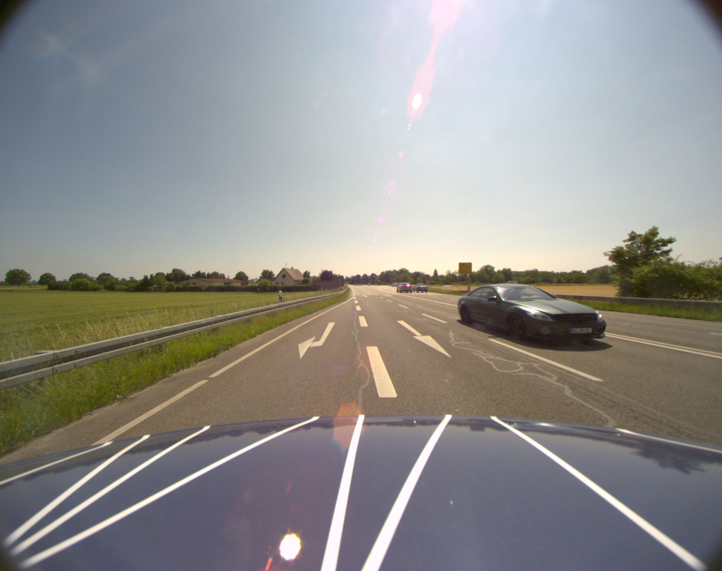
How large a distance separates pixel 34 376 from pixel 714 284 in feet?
89.4

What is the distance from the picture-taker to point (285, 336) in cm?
877

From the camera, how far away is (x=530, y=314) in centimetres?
691

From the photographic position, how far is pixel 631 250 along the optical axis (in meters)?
18.2

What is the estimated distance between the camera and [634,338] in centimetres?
709

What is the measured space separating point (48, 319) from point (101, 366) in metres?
24.5

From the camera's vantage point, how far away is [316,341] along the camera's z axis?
7712 mm

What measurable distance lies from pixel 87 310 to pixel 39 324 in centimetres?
963

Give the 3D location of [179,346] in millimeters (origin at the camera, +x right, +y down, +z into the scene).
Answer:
(-4109, 1384, 5845)

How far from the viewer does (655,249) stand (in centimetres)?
1776

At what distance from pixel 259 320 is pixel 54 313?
84.5 ft

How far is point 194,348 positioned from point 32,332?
17.2m

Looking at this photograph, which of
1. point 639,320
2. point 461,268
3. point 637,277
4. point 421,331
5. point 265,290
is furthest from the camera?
point 265,290

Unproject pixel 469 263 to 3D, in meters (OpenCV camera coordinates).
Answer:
(17.80, -3.59, 42.00)

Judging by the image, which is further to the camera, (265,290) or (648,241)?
(265,290)

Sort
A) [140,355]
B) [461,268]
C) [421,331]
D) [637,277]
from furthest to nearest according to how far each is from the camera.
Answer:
[461,268], [637,277], [421,331], [140,355]

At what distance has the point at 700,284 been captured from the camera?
46.6ft

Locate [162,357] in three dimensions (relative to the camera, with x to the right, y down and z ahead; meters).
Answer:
(-4.12, 1.48, 5.35)

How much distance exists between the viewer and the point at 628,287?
17.0 meters

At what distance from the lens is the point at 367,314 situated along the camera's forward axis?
46.5 feet

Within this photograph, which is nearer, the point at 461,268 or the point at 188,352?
the point at 188,352

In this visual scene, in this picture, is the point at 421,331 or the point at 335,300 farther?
the point at 335,300

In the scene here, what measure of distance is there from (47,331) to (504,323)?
22.4m
